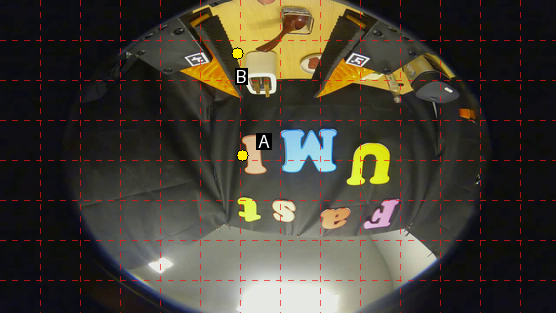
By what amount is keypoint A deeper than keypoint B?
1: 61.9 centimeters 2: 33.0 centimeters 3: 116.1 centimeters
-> 1
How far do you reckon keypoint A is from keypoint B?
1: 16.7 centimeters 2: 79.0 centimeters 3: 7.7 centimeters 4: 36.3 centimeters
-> 2
